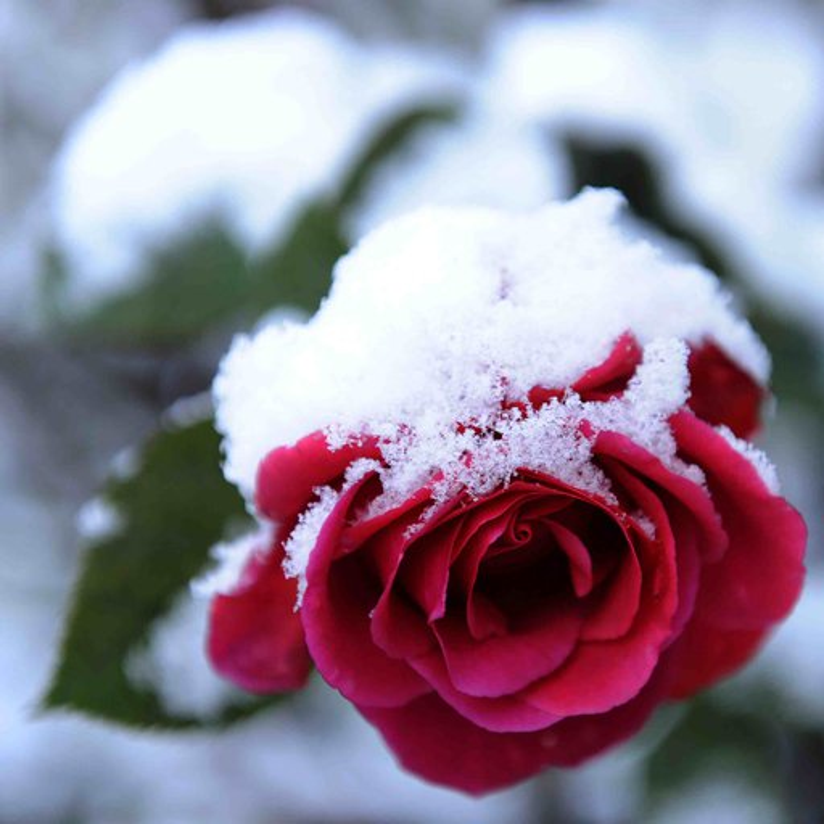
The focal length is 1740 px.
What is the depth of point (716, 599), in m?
0.22
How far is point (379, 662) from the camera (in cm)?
20.3
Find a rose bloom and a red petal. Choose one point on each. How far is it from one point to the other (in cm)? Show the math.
Rose bloom: pixel (522, 586), depth ~ 21.3 cm
Red petal: pixel (498, 753), depth ~ 21.7 cm
Difference in the image plane ~ 2.2 cm
Depth difference = 21.7 - 21.3 = 0.4 cm
Distance = sqrt(difference in the image plane**2 + depth difference**2) = sqrt(2.2**2 + 0.4**2) = 2.2 cm
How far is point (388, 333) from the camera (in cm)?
20.5
